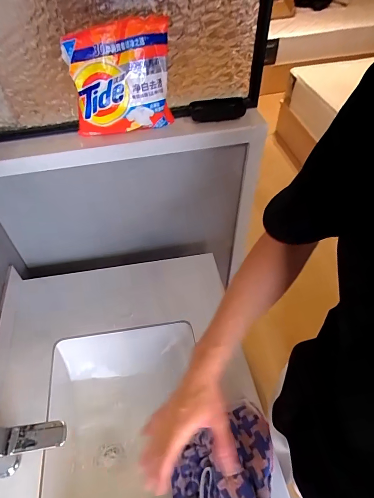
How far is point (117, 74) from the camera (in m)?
0.579
